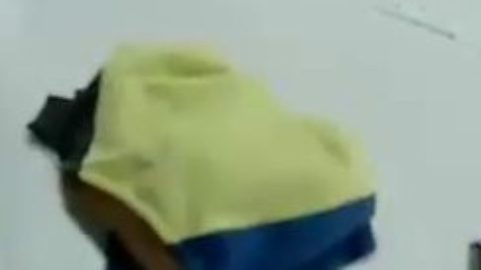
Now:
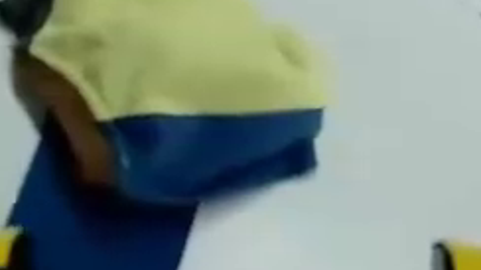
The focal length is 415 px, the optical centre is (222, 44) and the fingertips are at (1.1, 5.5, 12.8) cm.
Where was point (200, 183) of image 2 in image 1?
out of view
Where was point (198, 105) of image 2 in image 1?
[258, 215]
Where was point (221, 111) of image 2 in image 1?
[281, 217]
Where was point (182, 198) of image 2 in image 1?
out of view
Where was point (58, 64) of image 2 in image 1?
[112, 188]
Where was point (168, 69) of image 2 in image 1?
[222, 183]
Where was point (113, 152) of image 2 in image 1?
out of view
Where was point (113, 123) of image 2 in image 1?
[182, 244]
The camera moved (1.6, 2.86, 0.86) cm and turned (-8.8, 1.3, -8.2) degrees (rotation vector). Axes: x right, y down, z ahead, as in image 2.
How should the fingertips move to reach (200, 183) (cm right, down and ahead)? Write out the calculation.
Match in image 1: out of view, so can't triangulate
Estimated depth ~ 19.9 cm
Right of the camera ~ -1.1 cm
Down from the camera ~ 6.9 cm
From the fingertips = (right, down, depth) - fingertips = (-1.1, 6.9, 19.9) - (1.1, 5.5, 12.8) = (-2.2, 1.4, 7.1) cm
Between the fingers? no
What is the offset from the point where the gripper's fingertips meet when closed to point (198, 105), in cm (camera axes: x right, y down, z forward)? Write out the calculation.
Match in image 1: (258, 215)
Lens distortion: too large to triangulate
Estimated depth ~ 21.3 cm
Right of the camera = (x - centre x) * depth / focal length = (198 - 222) * 21.3 / 415 = -1.2 cm
Down from the camera = (y - centre y) * depth / focal length = (105 - 44) * 21.3 / 415 = 3.1 cm
From the fingertips = (right, down, depth) - fingertips = (-1.2, 3.1, 21.3) - (1.1, 5.5, 12.8) = (-2.3, -2.4, 8.5) cm
Between the fingers? no
